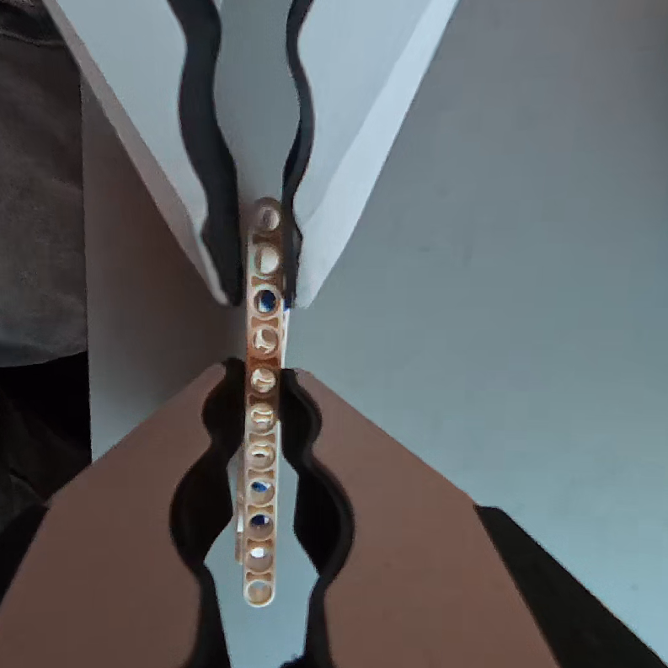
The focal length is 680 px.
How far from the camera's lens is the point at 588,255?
22.4 centimetres

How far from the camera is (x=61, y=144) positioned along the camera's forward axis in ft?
1.077

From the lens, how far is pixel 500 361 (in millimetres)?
224

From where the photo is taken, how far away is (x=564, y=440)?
22.8 centimetres

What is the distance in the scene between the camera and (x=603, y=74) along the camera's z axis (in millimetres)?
220

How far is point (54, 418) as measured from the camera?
457 millimetres

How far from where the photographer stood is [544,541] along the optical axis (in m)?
0.230
